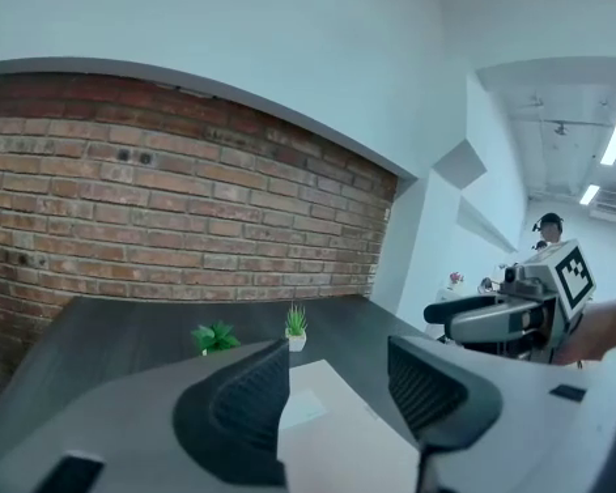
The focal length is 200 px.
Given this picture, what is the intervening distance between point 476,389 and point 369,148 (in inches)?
31.02

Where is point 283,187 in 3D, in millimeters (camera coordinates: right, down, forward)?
(-93, -215, 707)

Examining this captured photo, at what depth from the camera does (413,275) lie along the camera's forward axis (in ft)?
2.95

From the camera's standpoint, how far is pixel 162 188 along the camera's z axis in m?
0.53

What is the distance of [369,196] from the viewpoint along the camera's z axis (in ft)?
2.97

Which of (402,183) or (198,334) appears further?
(402,183)

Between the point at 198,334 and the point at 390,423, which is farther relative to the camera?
the point at 198,334

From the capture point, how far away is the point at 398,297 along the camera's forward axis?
0.90 meters

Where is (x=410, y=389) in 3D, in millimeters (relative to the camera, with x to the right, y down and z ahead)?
(41, 61, 65)

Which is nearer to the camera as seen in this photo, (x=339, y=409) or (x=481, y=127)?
(x=339, y=409)

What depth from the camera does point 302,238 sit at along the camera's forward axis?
2.602 ft

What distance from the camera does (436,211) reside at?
882mm

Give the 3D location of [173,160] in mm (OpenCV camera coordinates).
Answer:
(-417, -258, 525)

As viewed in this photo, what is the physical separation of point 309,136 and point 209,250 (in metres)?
0.55

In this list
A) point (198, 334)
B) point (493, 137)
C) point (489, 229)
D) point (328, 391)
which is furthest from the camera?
point (489, 229)

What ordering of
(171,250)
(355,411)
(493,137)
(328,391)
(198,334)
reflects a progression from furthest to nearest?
(493,137)
(171,250)
(198,334)
(328,391)
(355,411)

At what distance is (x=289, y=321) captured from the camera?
0.52 metres

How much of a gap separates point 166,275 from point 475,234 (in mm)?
2624

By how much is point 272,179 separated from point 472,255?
93.35 inches

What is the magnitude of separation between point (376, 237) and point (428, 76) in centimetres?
95.2

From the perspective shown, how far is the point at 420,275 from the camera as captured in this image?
36.53 inches

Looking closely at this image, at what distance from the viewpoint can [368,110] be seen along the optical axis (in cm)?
63.2

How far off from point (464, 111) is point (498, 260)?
11.910 ft
